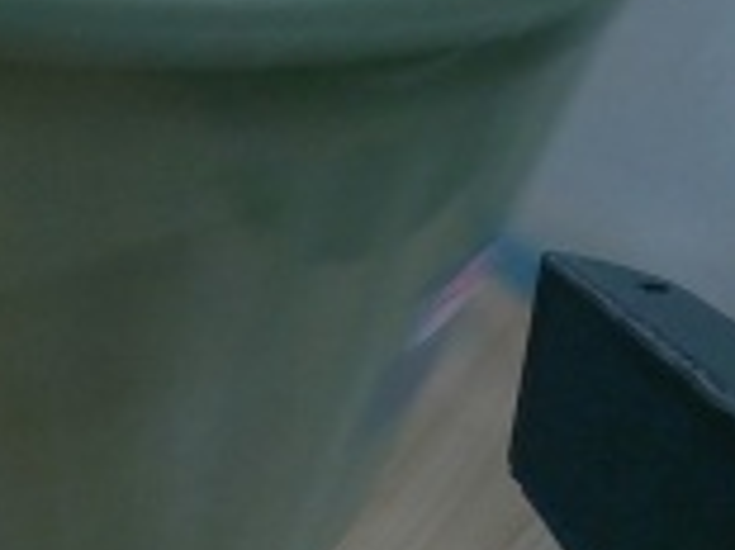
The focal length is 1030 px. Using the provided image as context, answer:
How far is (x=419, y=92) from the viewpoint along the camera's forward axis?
0.527 ft

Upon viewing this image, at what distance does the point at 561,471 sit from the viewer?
111mm

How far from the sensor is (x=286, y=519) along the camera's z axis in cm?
25.3

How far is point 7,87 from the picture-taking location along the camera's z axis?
137 millimetres

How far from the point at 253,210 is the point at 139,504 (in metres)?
0.09

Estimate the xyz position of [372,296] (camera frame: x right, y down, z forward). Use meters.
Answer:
(0.000, 0.004, 0.199)

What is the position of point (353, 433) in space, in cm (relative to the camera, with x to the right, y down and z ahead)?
(-0.4, 3.7, 24.6)

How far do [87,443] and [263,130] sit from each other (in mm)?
86

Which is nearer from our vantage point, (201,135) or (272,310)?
(201,135)

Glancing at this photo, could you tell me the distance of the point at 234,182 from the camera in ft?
0.52

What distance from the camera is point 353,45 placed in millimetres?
139

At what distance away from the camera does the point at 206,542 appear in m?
0.24

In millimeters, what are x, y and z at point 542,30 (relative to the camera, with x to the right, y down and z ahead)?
(25, -36, 166)

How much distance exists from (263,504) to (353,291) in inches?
2.80

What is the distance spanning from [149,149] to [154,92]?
1.1cm

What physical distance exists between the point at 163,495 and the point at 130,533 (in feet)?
0.06

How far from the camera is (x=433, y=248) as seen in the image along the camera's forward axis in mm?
203

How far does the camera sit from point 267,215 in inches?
6.56

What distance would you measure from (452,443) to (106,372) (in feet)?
0.57
